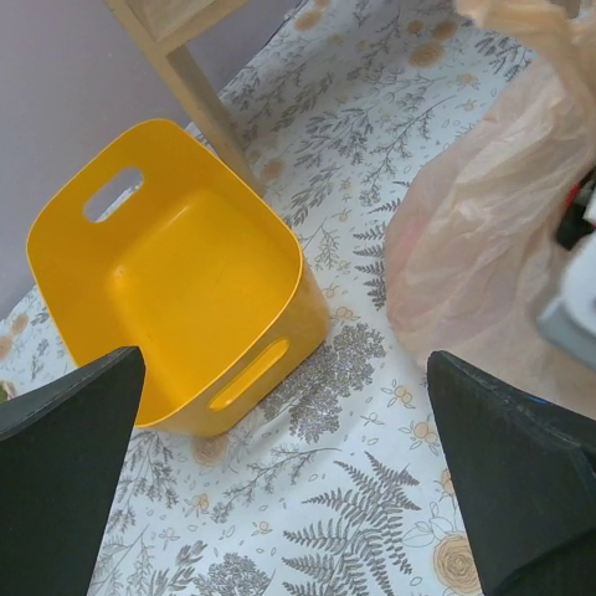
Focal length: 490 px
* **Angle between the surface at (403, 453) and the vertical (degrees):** 90
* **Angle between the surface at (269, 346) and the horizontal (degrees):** 76
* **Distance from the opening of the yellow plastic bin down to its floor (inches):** 4.3
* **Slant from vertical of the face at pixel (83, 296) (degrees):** 5
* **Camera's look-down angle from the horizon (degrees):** 57
